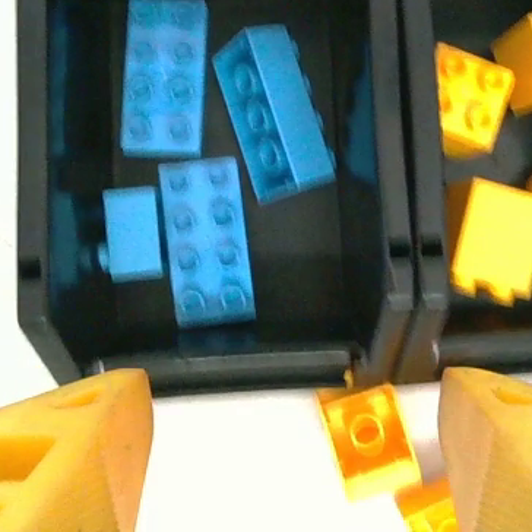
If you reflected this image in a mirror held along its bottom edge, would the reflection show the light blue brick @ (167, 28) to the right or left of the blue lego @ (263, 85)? left
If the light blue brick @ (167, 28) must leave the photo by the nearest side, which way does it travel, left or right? left
